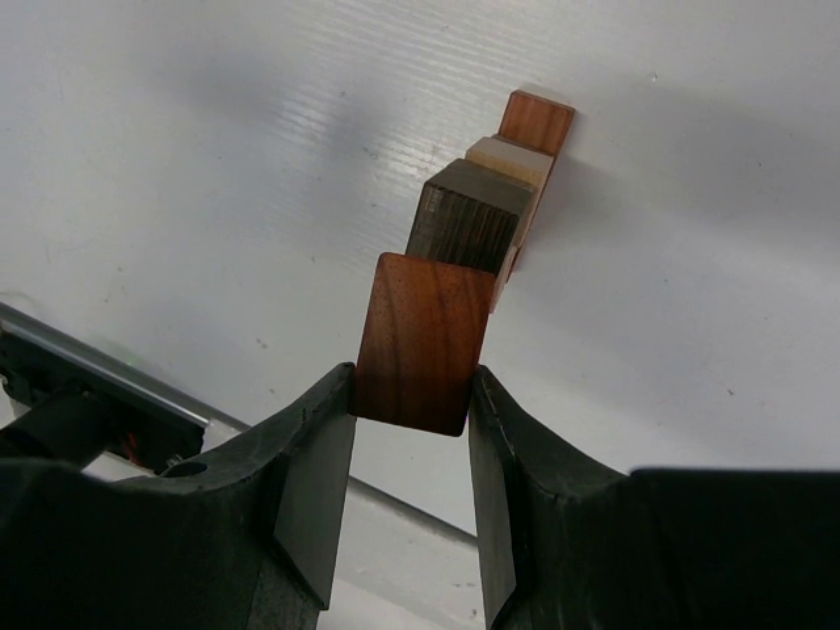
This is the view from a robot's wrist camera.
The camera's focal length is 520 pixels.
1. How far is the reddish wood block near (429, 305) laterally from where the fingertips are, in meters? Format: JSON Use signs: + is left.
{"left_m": -0.005}
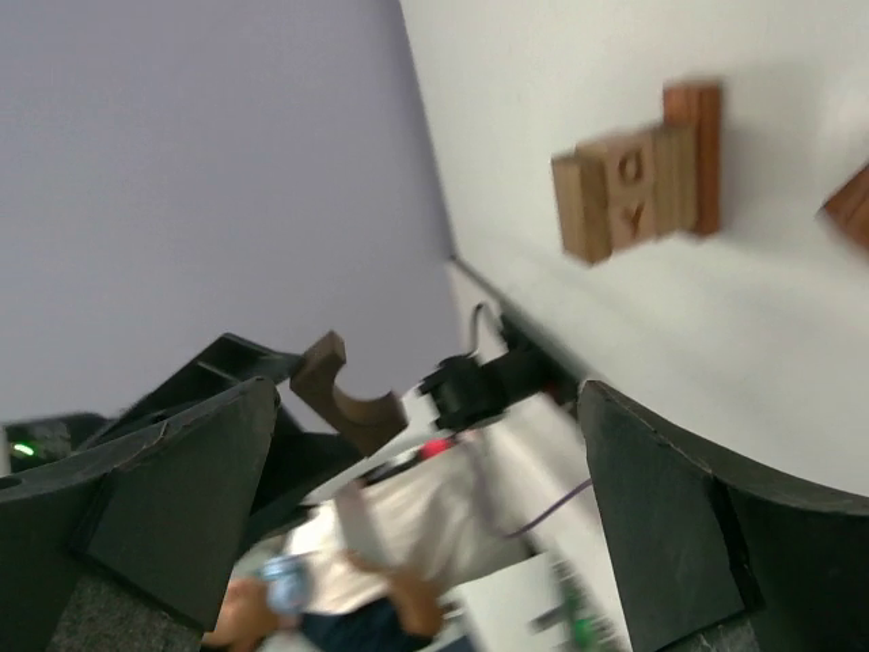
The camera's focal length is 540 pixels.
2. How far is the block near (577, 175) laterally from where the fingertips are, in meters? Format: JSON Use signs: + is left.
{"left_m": -0.073}
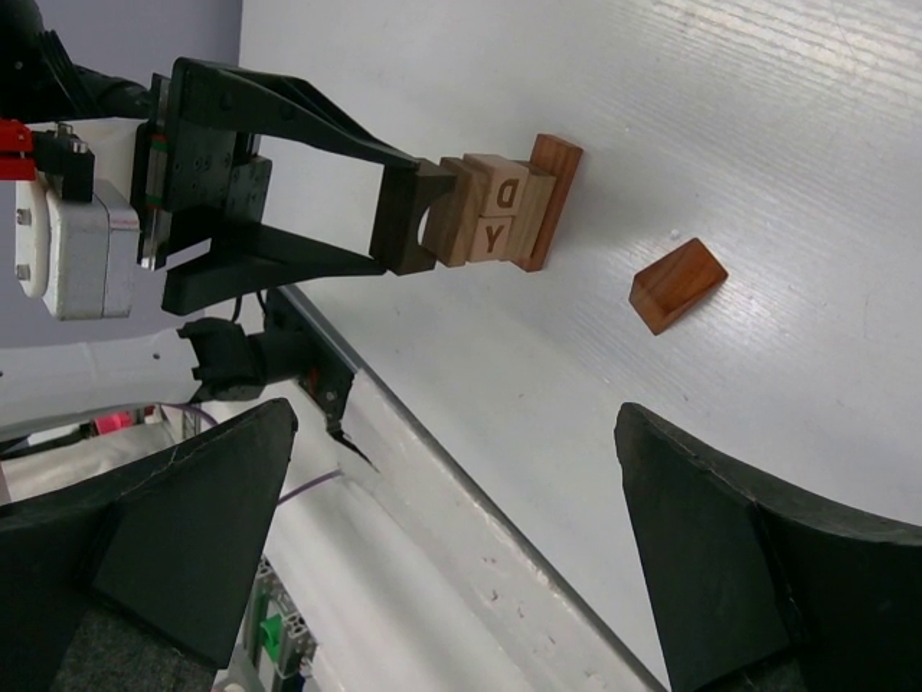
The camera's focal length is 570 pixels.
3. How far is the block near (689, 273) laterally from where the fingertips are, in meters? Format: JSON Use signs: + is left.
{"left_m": -0.126}
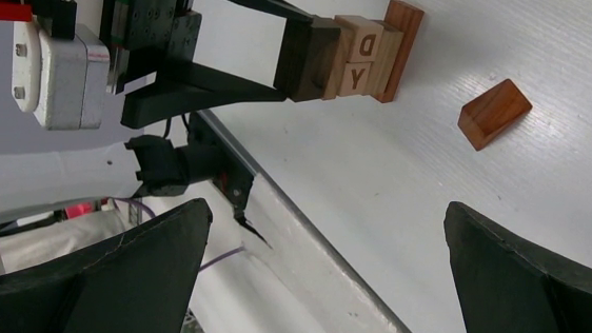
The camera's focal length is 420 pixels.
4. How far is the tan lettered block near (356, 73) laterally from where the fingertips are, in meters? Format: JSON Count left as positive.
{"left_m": -0.017}
